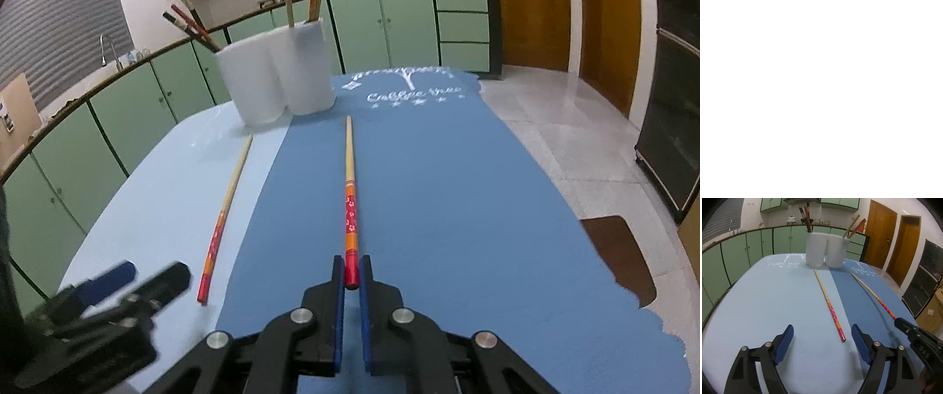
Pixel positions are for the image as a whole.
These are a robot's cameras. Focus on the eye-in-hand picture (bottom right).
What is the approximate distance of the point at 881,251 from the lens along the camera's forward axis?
1993 mm

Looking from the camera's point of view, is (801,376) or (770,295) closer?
(801,376)

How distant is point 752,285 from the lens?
0.20 metres

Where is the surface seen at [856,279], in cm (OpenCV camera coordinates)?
(11.3, -7.1, 28.6)

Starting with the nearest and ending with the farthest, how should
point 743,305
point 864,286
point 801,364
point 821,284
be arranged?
point 801,364, point 743,305, point 821,284, point 864,286

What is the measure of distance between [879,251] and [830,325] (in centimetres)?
286.1

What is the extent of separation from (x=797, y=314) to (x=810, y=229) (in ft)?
0.83

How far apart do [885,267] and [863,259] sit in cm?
113.0

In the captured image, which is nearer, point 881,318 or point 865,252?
point 881,318

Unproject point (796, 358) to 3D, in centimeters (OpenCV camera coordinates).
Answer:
(-3.5, 7.7, 10.1)

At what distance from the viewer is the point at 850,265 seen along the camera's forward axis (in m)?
0.38

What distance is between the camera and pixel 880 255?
2.09 m

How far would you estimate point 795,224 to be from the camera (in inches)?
54.33

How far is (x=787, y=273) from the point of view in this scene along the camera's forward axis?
0.847 ft

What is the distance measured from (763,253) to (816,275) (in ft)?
6.33

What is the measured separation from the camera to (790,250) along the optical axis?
1793 mm

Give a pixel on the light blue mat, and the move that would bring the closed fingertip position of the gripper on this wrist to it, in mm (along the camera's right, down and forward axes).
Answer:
[770,296], offset (-115, -44, 49)

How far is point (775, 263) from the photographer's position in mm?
311
